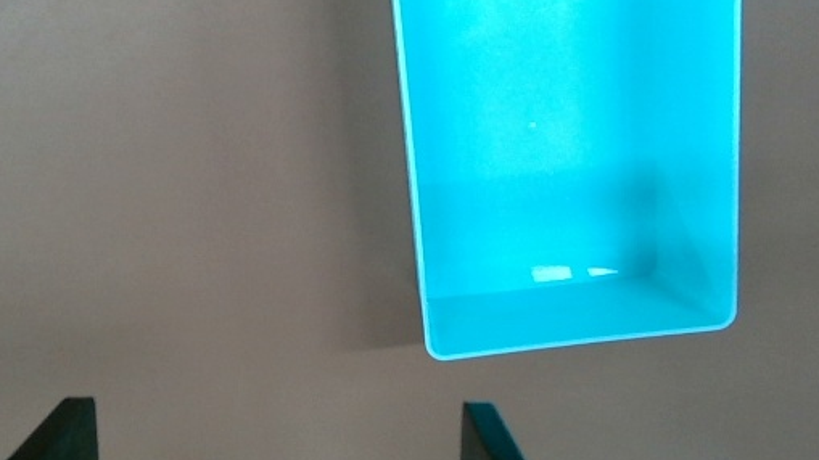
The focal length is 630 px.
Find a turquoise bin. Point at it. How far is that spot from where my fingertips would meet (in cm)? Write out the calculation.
Where the fingertips would meet: at (284, 415), depth ≈ 16.4 cm
Turquoise bin: at (570, 34), depth ≈ 53.2 cm
Ahead = object depth − fingertip depth = 53.2 − 16.4 = 36.8 cm
Right of the fingertips ≈ 22.1 cm
Down from the fingertips ≈ -19.2 cm
Straight-line distance = √(ahead² + right² + down²) = √(36.8² + 22.1² + (-19.2)²) = 47.0 cm
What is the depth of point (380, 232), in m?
0.568
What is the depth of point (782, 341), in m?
0.583
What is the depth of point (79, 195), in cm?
56.3
